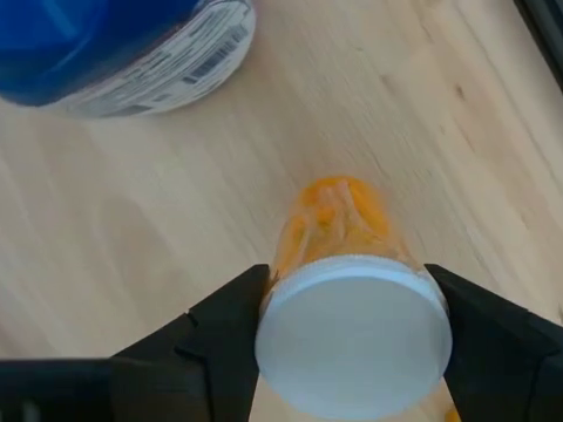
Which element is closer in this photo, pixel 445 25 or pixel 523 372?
pixel 523 372

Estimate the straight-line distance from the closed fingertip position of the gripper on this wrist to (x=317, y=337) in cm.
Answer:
3.0

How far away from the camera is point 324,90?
6.16 inches

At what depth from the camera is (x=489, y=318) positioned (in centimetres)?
6.9

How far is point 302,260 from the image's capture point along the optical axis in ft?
0.286

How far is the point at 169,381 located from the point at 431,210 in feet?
0.940

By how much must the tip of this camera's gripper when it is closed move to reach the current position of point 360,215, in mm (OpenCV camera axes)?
(4, -18, 3)

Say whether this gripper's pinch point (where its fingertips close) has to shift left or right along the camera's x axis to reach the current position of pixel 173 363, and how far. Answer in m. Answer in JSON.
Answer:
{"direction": "left", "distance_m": 0.035}

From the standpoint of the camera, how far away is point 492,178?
28.9cm

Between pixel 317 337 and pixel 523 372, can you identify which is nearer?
pixel 523 372

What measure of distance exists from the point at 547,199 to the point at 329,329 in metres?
0.290

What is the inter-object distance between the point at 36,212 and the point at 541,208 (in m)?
0.337

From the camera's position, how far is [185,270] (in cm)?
18.0

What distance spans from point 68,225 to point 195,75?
106 mm

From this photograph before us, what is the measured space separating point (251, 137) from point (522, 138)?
23.2cm

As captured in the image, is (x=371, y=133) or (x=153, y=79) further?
(x=371, y=133)

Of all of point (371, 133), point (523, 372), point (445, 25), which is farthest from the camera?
point (445, 25)

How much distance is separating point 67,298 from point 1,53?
135 mm

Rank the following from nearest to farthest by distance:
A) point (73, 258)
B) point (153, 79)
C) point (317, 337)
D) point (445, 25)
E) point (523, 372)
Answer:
point (523, 372)
point (317, 337)
point (153, 79)
point (73, 258)
point (445, 25)

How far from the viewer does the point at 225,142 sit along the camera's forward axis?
16.6 cm

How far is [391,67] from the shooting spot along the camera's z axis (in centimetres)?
28.5

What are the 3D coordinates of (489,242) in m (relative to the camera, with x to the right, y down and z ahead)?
(0.171, 0.026, 0.298)

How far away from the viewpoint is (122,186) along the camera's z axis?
0.176m

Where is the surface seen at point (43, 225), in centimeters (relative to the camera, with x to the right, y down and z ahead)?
(-10.9, 0.7, 18.5)

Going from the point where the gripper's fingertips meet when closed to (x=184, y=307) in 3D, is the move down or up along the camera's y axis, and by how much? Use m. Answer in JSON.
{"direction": "down", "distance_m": 0.026}

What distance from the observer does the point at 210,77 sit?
13.2 centimetres

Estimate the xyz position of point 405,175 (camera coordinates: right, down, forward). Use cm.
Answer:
(9.9, -2.9, 29.8)
